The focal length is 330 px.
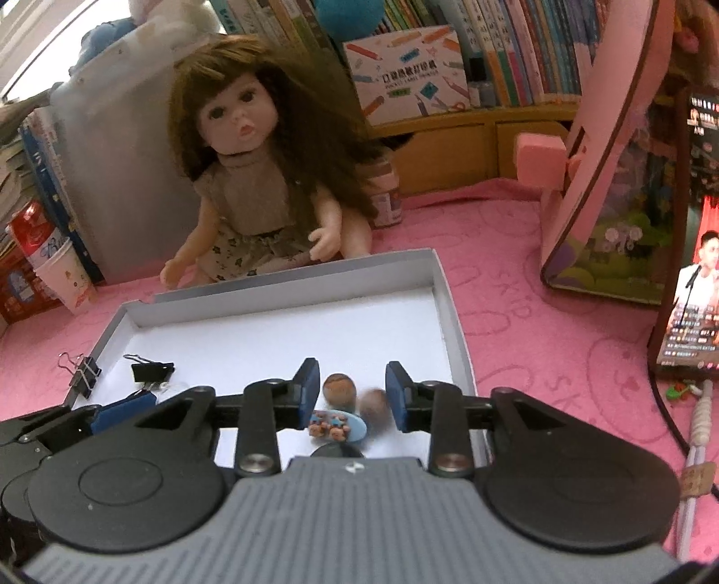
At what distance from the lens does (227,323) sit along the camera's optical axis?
27.1 centimetres

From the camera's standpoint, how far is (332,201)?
280 mm

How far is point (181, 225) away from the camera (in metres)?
0.374

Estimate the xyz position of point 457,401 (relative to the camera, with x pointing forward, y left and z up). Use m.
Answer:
(0.084, -0.027, -0.031)

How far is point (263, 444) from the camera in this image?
63 mm

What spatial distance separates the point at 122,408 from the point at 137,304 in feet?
0.490

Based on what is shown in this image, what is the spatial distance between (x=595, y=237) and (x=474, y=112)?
0.661ft

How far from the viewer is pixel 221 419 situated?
84 mm

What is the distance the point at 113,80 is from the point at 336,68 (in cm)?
28.8

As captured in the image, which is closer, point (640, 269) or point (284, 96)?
point (640, 269)

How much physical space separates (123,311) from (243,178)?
18.2 cm

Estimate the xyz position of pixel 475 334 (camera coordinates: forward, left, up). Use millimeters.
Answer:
(211, -79, -31)

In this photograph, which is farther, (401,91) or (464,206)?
(464,206)

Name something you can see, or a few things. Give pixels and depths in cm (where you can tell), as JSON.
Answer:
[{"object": "blue oval charm", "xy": [336, 424], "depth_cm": 16.8}, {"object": "phone", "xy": [692, 278]}, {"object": "pink stand", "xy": [606, 148], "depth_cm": 13.8}]

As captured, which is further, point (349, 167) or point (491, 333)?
point (349, 167)

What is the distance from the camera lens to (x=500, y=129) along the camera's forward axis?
0.309 m

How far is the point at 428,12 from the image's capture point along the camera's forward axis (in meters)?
0.286

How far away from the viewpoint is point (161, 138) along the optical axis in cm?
32.1
